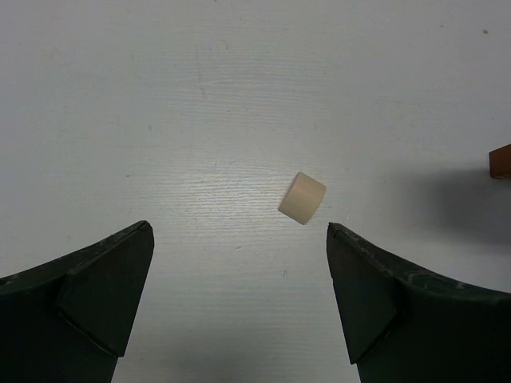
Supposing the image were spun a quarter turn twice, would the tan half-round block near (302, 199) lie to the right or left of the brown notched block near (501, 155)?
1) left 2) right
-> 2
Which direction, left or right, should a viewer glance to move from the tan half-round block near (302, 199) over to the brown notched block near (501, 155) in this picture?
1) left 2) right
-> 2
